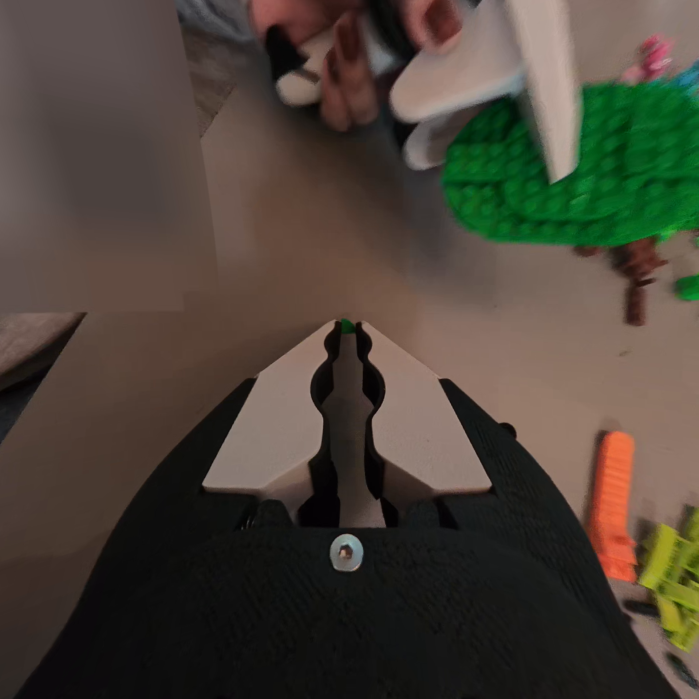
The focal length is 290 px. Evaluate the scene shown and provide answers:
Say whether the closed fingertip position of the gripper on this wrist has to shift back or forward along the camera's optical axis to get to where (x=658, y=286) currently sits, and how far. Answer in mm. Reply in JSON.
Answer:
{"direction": "forward", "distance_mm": 35}

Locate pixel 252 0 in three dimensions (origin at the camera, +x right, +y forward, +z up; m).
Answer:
(-0.048, 0.145, 0.172)

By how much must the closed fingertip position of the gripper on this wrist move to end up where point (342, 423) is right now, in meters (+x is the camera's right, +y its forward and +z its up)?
(-0.003, 0.004, -0.053)

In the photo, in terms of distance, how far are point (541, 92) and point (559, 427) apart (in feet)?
0.519

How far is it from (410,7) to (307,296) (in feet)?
0.404

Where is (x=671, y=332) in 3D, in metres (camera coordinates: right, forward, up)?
(0.201, 0.183, 0.011)

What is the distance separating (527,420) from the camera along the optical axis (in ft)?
0.545

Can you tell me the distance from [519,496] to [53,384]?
0.665 feet

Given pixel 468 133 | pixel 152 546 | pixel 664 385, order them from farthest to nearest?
pixel 664 385 → pixel 468 133 → pixel 152 546

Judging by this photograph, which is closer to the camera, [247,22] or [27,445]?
[27,445]

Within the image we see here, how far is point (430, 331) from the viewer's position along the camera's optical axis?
6.69 inches

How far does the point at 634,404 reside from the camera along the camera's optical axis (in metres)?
0.173

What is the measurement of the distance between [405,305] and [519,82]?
10.2cm

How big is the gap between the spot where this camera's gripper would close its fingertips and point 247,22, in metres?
0.179

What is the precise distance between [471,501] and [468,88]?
5.75 inches

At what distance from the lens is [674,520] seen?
0.164 m

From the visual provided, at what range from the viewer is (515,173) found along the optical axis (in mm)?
121

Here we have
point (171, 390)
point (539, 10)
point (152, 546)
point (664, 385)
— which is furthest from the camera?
point (664, 385)

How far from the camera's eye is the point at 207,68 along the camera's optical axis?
0.186 m

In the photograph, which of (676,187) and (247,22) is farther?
(247,22)

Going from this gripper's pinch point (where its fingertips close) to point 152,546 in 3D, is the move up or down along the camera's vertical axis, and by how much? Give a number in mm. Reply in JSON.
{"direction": "down", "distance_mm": 50}

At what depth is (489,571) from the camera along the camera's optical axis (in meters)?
0.047

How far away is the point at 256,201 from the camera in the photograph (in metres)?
0.173

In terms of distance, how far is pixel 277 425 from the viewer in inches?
3.11

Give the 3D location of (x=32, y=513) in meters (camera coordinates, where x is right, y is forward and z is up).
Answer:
(-0.148, 0.136, -0.076)

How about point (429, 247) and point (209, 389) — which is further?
point (429, 247)

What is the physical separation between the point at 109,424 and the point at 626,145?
0.252 meters
